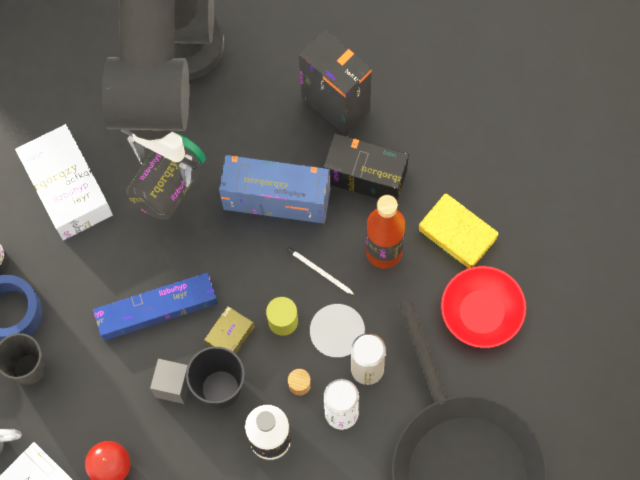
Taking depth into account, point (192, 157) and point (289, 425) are 0.45 metres apart.
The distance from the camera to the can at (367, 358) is 2.36 metres.
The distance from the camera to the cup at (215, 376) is 2.49 metres.
